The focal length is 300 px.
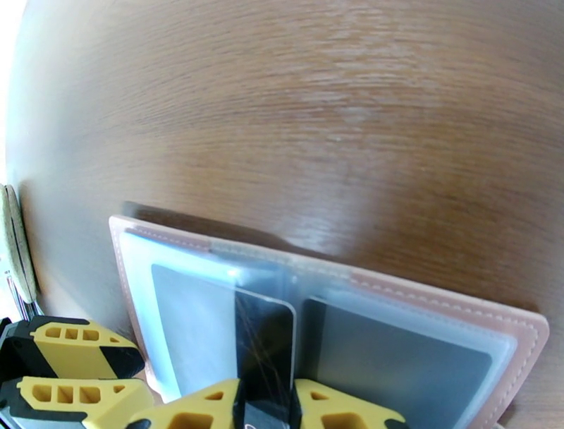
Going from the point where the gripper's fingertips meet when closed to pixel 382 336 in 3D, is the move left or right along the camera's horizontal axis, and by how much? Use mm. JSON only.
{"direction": "right", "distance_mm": 24}

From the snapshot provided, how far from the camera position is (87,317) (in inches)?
7.50

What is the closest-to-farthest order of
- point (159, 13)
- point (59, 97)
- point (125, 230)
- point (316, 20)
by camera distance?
point (316, 20), point (159, 13), point (125, 230), point (59, 97)

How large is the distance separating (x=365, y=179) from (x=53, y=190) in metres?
0.213

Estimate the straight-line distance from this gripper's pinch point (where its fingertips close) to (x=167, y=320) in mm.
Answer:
48

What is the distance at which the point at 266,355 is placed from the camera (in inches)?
3.09

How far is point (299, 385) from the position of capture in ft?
0.258

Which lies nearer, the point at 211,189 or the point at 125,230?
the point at 211,189

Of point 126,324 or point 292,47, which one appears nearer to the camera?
point 292,47

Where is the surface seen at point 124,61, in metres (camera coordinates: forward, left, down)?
(0.095, 0.064, -0.073)

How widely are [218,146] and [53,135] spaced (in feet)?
0.528

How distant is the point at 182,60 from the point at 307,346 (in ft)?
0.312

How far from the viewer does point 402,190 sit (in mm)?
60

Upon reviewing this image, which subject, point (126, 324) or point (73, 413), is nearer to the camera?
point (73, 413)

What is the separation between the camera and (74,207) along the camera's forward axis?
0.492ft

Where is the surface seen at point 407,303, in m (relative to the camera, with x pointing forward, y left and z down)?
(0.062, -0.030, 0.016)

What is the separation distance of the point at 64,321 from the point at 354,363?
0.151m

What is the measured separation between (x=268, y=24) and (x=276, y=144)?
34mm

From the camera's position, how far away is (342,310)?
0.069 meters

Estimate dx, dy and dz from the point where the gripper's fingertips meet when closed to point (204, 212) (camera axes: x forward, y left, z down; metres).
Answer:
(0.001, 0.024, -0.056)

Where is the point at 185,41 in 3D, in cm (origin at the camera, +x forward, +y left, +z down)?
(7.7, 2.9, -6.3)

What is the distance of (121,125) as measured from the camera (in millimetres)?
104

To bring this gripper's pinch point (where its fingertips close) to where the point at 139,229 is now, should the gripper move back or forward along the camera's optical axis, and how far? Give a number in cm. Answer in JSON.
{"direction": "forward", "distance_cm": 1.8}

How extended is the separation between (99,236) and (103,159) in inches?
1.67

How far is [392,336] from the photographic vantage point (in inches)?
2.53

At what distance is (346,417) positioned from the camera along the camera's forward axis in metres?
0.067

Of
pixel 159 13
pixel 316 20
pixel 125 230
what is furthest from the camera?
pixel 125 230
